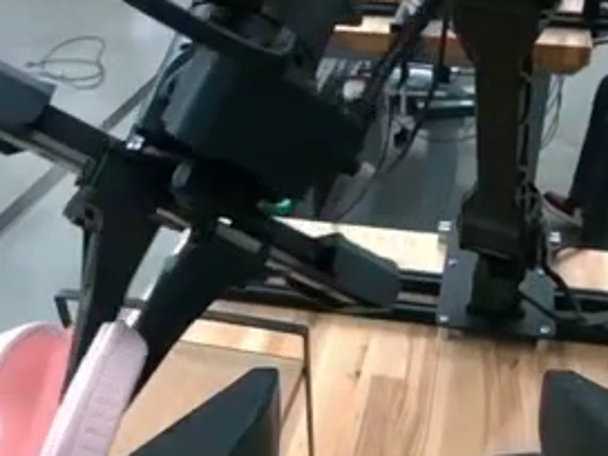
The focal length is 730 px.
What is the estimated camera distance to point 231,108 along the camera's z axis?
0.250 metres

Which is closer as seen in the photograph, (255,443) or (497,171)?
(255,443)

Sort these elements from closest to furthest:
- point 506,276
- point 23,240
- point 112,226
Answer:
point 112,226 < point 506,276 < point 23,240

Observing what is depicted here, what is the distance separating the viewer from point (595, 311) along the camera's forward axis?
2.586 ft

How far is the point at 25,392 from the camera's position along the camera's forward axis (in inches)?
10.34

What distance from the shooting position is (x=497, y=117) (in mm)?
634

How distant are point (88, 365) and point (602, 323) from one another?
2.154 feet

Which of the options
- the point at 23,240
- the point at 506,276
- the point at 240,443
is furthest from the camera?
the point at 23,240

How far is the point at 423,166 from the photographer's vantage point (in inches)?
108.72

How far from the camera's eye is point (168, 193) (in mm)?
262

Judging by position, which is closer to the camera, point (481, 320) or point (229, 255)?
point (229, 255)

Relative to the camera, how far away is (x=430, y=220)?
7.876 feet

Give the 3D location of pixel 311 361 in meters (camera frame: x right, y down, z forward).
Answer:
(0.010, 0.143, 0.768)

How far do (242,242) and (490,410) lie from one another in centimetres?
50.3

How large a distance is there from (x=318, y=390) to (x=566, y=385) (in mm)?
654

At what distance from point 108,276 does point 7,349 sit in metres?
0.048

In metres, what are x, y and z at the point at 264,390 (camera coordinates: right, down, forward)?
(-0.005, 0.022, 0.097)

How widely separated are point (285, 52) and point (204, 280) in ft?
0.287

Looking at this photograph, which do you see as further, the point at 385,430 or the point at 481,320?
the point at 481,320

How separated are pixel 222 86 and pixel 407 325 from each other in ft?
1.975

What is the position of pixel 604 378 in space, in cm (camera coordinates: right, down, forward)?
(31.4, 15.7, 72.3)

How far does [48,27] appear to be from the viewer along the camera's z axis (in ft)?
14.689

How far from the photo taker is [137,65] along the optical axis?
12.947ft
